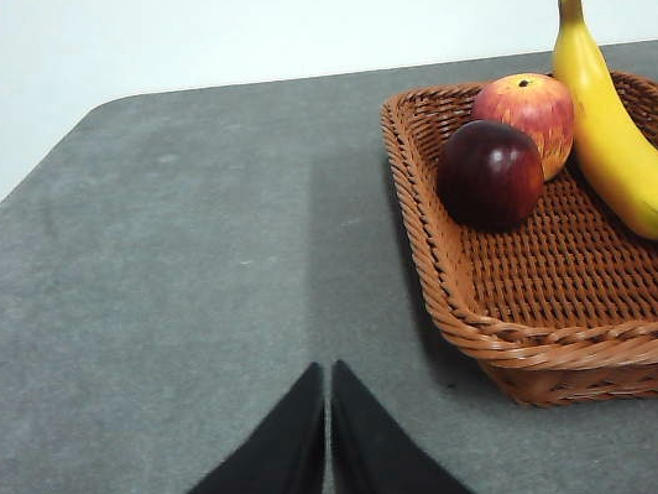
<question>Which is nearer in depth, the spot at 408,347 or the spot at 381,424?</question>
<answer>The spot at 381,424</answer>
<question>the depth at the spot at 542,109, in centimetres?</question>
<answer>About 35.8 centimetres</answer>
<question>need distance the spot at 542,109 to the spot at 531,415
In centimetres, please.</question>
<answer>About 20.0 centimetres</answer>
